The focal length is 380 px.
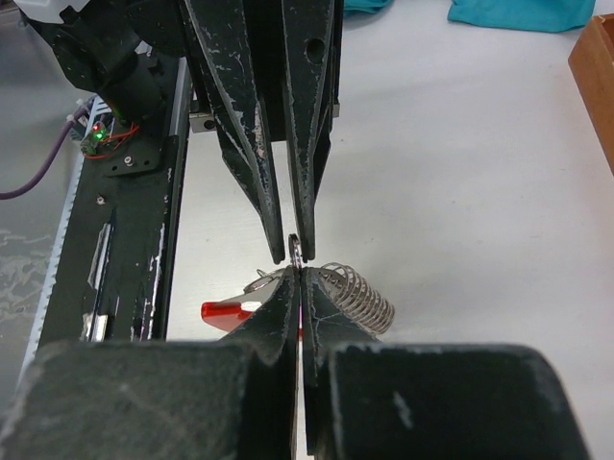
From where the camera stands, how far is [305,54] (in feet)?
0.450

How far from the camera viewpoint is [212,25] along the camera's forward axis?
13.3 centimetres

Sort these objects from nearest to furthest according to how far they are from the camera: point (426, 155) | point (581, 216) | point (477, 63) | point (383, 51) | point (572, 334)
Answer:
point (572, 334)
point (581, 216)
point (426, 155)
point (477, 63)
point (383, 51)

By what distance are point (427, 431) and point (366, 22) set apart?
1.672ft

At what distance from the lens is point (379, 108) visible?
39.6cm

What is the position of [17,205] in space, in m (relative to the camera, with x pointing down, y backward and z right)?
(-0.029, -0.432, -0.337)

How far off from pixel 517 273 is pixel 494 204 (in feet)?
0.211

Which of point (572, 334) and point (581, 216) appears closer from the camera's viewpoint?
point (572, 334)

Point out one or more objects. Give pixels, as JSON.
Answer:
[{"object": "wire coil", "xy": [359, 293]}, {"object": "keyring", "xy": [295, 251]}, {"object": "red tag", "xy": [230, 312]}]

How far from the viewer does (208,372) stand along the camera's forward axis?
3.2cm

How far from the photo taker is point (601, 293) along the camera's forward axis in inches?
11.11

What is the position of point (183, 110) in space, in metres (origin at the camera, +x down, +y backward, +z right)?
(-0.144, -0.451, -0.150)

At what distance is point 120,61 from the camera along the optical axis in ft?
1.184

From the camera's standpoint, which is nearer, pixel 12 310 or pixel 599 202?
pixel 599 202

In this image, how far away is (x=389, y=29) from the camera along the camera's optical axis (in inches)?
17.51

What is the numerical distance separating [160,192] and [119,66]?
12.8 cm

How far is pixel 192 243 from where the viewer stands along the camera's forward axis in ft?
1.208

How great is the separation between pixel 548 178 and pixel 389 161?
13.9cm
